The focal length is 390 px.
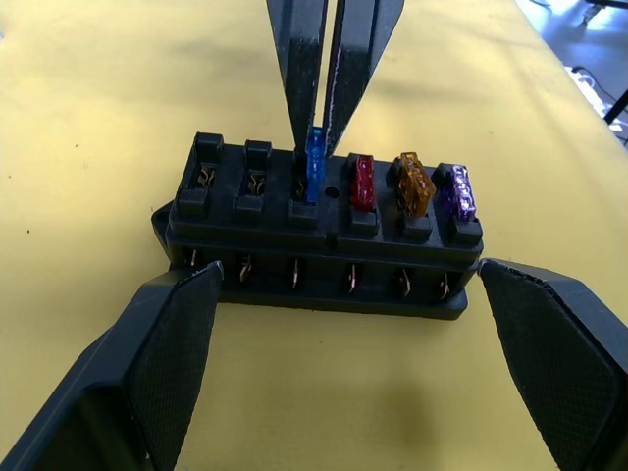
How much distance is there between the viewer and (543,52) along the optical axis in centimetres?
25.7

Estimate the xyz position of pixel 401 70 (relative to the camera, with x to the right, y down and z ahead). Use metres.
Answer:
(0.050, -0.092, 0.219)

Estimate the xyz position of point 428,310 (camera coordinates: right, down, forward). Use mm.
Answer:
(36, 24, 120)

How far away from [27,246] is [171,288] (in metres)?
0.081

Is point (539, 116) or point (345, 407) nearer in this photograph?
point (345, 407)

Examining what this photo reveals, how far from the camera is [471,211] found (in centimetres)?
11.0

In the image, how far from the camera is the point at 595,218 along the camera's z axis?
0.531 ft

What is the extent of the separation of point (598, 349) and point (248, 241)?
81 millimetres

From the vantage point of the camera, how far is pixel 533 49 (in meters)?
0.257

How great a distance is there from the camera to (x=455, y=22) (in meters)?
0.269

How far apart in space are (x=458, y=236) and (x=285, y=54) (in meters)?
0.067

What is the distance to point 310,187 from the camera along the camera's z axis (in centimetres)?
10.8

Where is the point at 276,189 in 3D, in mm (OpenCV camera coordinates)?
(-11, -13, 115)

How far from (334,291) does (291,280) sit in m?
0.013

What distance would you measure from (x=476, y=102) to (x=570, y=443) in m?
0.182

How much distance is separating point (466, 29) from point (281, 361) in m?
0.259

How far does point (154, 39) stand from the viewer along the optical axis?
8.22 inches

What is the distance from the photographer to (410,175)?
11.2 cm

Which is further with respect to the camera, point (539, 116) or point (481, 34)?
point (481, 34)

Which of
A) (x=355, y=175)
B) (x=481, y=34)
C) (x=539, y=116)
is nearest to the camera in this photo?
(x=355, y=175)

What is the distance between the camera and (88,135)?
0.519ft

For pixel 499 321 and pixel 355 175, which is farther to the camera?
pixel 355 175

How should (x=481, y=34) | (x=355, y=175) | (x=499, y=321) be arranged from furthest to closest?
(x=481, y=34) → (x=355, y=175) → (x=499, y=321)
